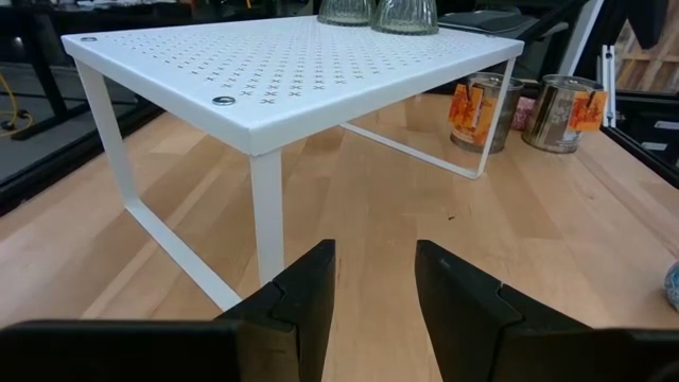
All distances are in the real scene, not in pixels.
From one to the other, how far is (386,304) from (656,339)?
23.2 cm

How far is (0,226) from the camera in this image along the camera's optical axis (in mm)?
303

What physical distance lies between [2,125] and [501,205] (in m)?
3.414

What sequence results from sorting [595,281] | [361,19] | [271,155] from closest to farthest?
[271,155]
[595,281]
[361,19]

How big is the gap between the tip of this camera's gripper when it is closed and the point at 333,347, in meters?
0.142

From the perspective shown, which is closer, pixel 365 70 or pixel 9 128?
pixel 365 70

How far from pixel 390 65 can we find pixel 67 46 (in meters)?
0.229

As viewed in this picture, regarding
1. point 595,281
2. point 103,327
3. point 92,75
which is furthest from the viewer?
point 595,281

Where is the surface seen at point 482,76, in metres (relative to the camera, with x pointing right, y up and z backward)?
(0.183, 0.155, -0.449)

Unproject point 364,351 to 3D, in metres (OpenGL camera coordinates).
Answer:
(0.014, -0.102, -0.224)

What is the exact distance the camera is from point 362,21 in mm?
359

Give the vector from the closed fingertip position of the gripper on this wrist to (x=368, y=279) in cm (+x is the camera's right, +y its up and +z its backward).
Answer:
(1.1, -4.9, -16.6)

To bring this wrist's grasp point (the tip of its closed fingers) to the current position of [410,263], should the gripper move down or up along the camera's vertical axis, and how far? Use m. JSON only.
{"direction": "down", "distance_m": 0.040}

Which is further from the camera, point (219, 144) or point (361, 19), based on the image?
point (219, 144)

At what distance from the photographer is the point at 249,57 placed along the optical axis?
0.221 metres

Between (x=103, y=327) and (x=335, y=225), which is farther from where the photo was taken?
(x=335, y=225)

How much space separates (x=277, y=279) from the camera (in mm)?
76

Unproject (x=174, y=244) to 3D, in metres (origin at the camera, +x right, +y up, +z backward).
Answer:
(-0.144, -0.043, -0.292)

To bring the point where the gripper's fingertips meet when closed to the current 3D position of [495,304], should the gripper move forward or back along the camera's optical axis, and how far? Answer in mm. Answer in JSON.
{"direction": "back", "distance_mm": 45}

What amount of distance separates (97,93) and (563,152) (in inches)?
21.81

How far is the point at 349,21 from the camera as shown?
13.97 inches

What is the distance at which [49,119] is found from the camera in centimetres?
260.5

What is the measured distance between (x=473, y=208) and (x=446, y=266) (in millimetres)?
303

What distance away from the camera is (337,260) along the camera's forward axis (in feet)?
0.954

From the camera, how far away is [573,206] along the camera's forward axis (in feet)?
1.243

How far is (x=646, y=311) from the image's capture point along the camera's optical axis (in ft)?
0.862

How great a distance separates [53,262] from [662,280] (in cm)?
50.6
